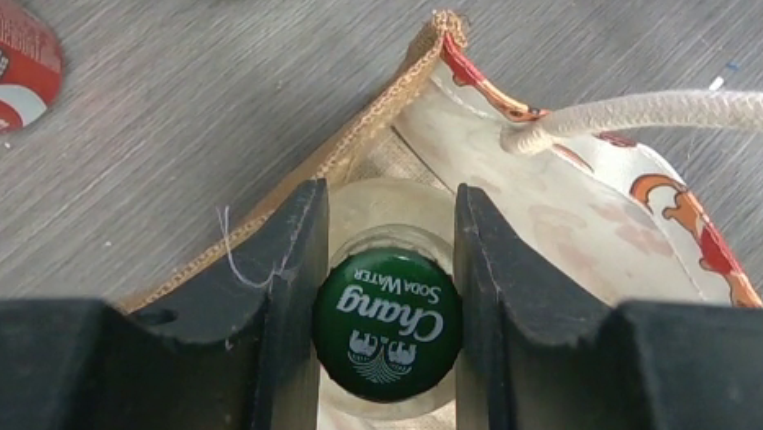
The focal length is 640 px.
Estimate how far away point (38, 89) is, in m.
0.293
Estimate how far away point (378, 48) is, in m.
0.349
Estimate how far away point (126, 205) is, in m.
0.321
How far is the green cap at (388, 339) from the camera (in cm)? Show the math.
Actual size ≈ 2.6 cm
Endpoints: (388, 247), (388, 401)
Size in pixels = 401 - 247 = 154 px
Distance = focal length × actual size / size in pixels = 640 × 2.6 / 154 = 10.8 cm
